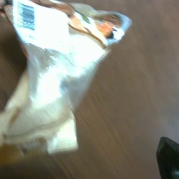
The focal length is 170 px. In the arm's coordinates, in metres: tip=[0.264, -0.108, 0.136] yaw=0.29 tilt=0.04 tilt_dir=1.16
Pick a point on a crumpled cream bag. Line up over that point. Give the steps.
Crumpled cream bag: at (45, 79)
Going straight down, the gripper lands at: (68, 88)
Error right in the image ≈ -0.020 m
Error up in the image ≈ 0.013 m
Image right, in the arm's axes = (cos(yaw), sin(yaw)) = (cos(0.29), sin(0.29)) = (0.958, 0.286)
Image up, in the arm's axes = (-sin(yaw), cos(yaw)) = (-0.286, 0.958)
Move = error right * image right + error up * image up = -0.020 * (0.958, 0.286) + 0.013 * (-0.286, 0.958) = (-0.023, 0.007) m
Goal = tip + move = (0.264, -0.108) + (-0.023, 0.007) = (0.241, -0.101) m
Distance to move = sqrt((-0.023)^2 + 0.007^2) = 0.024 m
Lined up to begin with (within 0.02 m)? 0.024 >= 0.02, so no
